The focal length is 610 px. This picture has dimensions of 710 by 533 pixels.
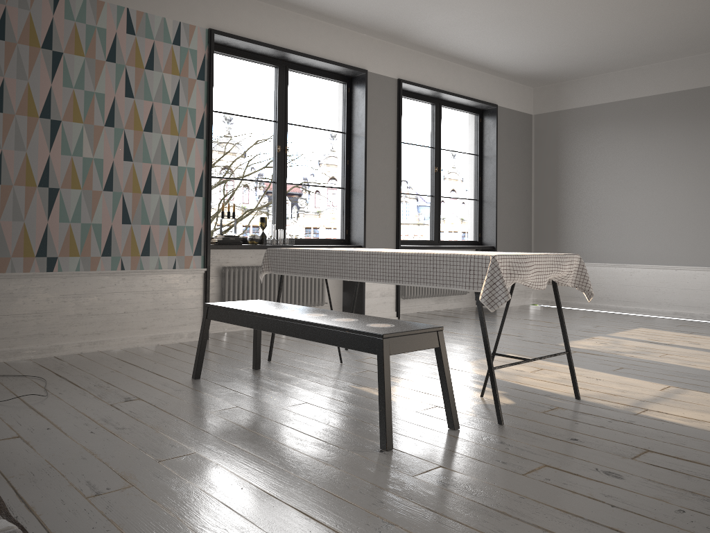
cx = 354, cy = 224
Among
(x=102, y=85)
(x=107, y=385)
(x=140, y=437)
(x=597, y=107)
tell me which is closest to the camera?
(x=140, y=437)

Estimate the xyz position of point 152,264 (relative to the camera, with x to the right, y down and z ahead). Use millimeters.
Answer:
(-1606, 313, 4857)

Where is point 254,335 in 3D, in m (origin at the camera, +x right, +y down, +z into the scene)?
(-0.64, 0.71, 3.93)

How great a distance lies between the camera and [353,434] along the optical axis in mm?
2668

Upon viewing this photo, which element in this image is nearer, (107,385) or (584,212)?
(107,385)

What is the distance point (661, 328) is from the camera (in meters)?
6.14

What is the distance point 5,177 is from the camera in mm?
4176

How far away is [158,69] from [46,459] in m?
3.36

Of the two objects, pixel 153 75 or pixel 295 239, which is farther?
pixel 295 239

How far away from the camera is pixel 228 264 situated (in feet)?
18.5

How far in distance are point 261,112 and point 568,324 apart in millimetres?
37839

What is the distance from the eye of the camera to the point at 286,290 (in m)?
5.98

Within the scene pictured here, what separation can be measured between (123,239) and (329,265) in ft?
6.27

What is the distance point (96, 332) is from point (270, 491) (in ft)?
9.81

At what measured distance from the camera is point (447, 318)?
22.0 feet

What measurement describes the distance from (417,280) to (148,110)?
9.32 feet

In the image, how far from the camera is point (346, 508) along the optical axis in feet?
6.35

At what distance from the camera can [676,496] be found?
2053 millimetres

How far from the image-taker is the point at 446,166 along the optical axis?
5530 cm

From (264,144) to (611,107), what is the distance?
118 ft

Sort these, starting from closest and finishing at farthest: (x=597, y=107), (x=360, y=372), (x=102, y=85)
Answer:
(x=360, y=372)
(x=102, y=85)
(x=597, y=107)

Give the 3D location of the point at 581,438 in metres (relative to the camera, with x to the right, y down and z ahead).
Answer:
(0.98, 0.92, 2.65)

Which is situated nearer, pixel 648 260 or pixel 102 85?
pixel 102 85
